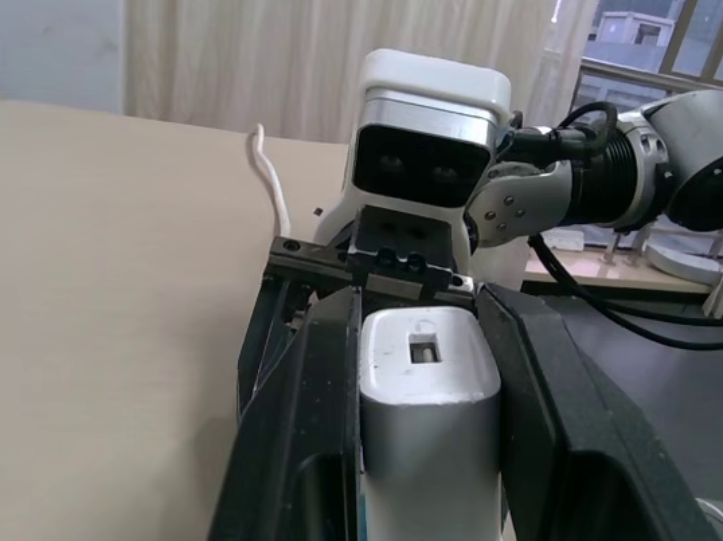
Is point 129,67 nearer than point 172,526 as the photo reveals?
No

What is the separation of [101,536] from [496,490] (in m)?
0.123

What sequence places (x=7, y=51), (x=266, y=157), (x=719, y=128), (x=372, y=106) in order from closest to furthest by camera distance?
(x=372, y=106), (x=719, y=128), (x=266, y=157), (x=7, y=51)

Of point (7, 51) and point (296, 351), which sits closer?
point (296, 351)

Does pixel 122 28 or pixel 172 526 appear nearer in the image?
pixel 172 526

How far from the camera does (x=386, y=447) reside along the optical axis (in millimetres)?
79

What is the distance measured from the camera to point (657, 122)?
0.275 m

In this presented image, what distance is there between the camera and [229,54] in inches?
46.46

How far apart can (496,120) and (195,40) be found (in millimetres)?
1189

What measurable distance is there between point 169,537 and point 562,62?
146.7cm

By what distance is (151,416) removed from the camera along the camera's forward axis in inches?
7.73

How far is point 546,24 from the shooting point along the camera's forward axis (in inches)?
47.99

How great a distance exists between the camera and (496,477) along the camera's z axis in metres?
0.084

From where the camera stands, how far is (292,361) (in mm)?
75

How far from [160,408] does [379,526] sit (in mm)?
140

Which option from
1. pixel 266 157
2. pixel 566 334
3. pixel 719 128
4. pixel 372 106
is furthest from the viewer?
pixel 266 157

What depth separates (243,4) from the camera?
1138 mm

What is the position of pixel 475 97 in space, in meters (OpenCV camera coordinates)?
(0.031, -0.048, 0.145)

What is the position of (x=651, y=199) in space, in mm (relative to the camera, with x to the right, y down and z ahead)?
(147, -36, 266)

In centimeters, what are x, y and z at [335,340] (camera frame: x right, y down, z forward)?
(-0.4, 1.0, 7.9)

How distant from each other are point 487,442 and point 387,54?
0.111m

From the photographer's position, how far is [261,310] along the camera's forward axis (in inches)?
6.60

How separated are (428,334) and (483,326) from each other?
0.034 ft
